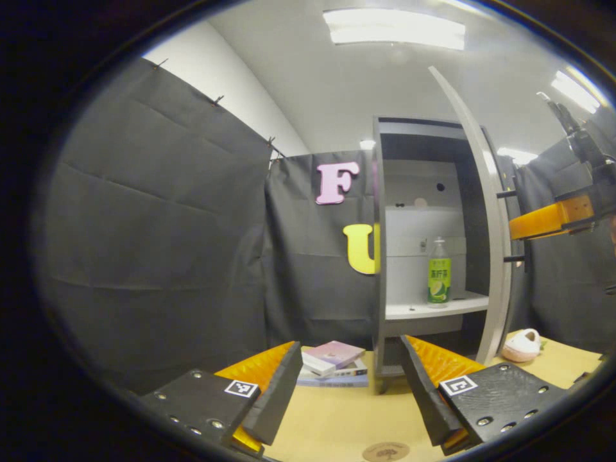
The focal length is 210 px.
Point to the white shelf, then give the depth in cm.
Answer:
(425,311), 43.7 cm

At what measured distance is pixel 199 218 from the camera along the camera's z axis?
0.900 m

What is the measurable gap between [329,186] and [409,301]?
3.331ft

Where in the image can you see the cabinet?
(385,256)

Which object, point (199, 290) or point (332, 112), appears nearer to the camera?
point (199, 290)

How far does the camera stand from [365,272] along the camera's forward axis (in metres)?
1.064

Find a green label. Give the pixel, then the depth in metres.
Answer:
[439, 281], 0.456 metres

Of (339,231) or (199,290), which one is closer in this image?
(199,290)

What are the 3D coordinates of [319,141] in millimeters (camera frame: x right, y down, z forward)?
(147, -1861, 3436)

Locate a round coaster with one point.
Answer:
(385, 452)

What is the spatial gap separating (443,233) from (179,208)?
113.3cm

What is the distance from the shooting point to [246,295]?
108.3 centimetres

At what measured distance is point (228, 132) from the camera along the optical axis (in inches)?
43.59

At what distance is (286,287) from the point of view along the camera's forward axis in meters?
1.148

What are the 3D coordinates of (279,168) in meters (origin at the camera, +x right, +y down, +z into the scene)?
(-0.234, -0.545, 1.514)

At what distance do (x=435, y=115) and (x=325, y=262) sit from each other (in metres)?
2.730

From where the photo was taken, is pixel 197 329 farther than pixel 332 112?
No

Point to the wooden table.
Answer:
(332, 423)

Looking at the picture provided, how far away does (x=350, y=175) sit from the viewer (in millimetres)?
1343

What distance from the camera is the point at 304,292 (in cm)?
110.8

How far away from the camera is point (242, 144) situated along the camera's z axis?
1254 millimetres

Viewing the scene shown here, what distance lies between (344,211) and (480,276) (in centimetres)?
89.6
